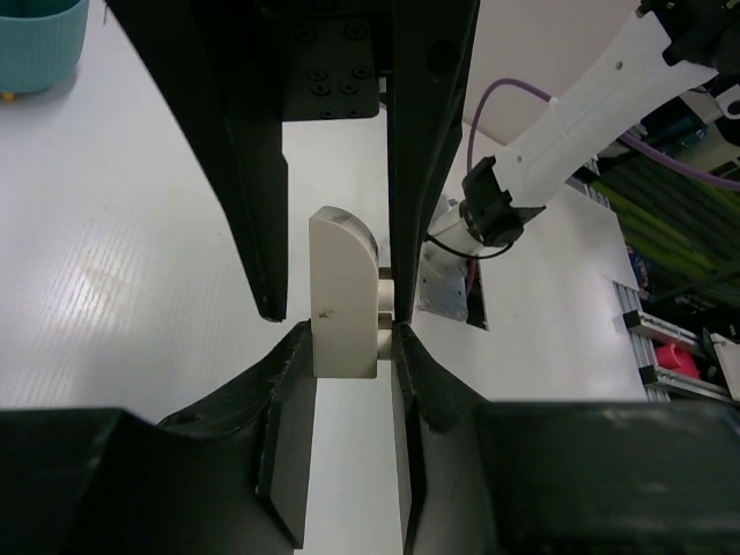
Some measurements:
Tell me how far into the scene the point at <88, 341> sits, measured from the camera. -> 0.34 meters
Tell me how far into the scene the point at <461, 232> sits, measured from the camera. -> 0.55 meters
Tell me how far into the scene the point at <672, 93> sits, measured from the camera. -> 0.35 meters
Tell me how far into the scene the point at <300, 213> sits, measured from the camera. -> 0.52 meters
